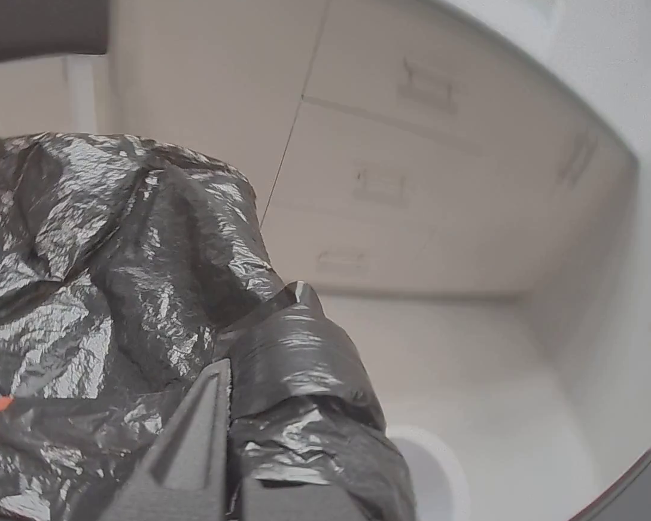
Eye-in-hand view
(1) At what distance from the camera does the surface at [374, 30] appear? (Unit: inches)
Solution: ~17.0 in.
(2) At what distance from the camera does the surface at [374, 375] appear? (Unit: inches)
Solution: ~33.4 in.
(3) At what distance from the camera does the surface at [1, 94] appear? (Unit: inches)
Solution: ~11.1 in.
(4) At what distance from the camera does the surface at [358, 215] appear? (Unit: inches)
Solution: ~28.0 in.
(5) At what distance from the camera does the surface at [323, 266] appear? (Unit: inches)
Solution: ~31.7 in.
(6) At what distance from the camera does the surface at [286, 6] appear? (Unit: inches)
Solution: ~14.5 in.
(7) How far back from the lens is the surface at [79, 99]? (Unit: inches)
Solution: ~10.3 in.
